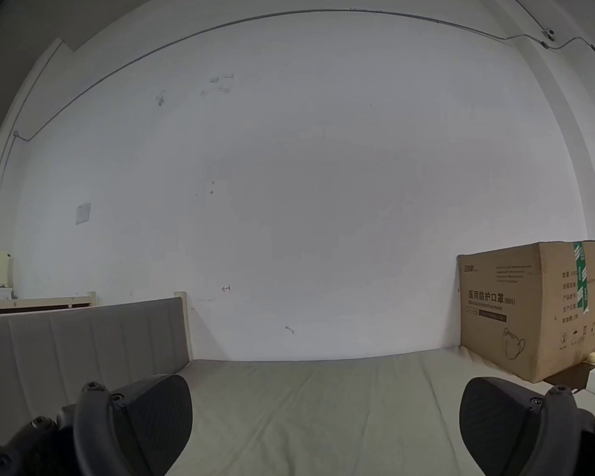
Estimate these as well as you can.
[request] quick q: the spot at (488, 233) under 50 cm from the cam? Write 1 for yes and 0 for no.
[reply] 0
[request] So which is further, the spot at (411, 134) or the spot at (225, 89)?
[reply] spot at (225, 89)
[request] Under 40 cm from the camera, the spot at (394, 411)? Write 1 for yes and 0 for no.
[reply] 0
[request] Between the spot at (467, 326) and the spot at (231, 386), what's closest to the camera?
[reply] spot at (231, 386)
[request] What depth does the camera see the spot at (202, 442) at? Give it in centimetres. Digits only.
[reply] 45
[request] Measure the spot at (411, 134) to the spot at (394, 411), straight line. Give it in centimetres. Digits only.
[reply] 140
